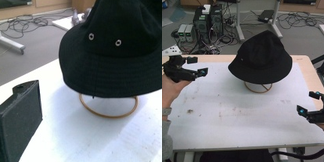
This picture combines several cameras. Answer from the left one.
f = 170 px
Q: Which would the camera see as farther away: the spot at (33, 15) or the spot at (104, 41)? Reply in plain English.
A: I think the spot at (33, 15).
Q: Which has the larger distance to the camera, the spot at (7, 96) or the hat near (119, 45)? Reply in plain English.
A: The spot at (7, 96), by depth.
Q: How far is the spot at (7, 96) located from the hat near (119, 45)? I need it in centimeters. Round it. Reply in plain English.
A: That's roughly 32 centimetres.
Q: Does the camera see the spot at (11, 26) at a greater distance than the spot at (148, 149)? Answer yes or no.
A: Yes
Q: Which one is more distant from the lens: the spot at (159, 159) or the spot at (8, 2)? Reply in plain English.
A: My answer is the spot at (8, 2).
Q: What is the true 3D distance from the spot at (159, 159) to the spot at (8, 2)? I need it in centimeters. Round it. Reply in plain English.
A: Just about 269 centimetres.
Q: Now find how far the spot at (11, 26) is from the spot at (148, 149). I need it in centimeters. Round it. Reply in plain English.
A: Looks like 238 centimetres.
Q: Give the 3D distance separating the spot at (33, 15) and the spot at (104, 41). I need it in centimeters. Round it. Reply in plain English.
A: Roughly 275 centimetres in a straight line.
